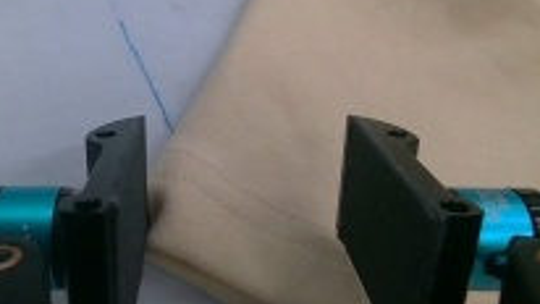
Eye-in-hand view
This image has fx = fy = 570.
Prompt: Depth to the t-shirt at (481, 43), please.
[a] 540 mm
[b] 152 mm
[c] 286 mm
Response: [b] 152 mm

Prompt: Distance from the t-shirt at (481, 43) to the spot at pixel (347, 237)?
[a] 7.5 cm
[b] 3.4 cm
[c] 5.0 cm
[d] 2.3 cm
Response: [a] 7.5 cm

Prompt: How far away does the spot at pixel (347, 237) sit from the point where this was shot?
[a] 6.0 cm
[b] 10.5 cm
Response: [b] 10.5 cm

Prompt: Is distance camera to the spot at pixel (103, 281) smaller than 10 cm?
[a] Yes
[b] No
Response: [a] Yes

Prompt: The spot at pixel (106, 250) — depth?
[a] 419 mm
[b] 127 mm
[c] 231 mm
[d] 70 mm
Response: [d] 70 mm

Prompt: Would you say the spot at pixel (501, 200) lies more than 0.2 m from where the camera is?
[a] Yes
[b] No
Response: [b] No

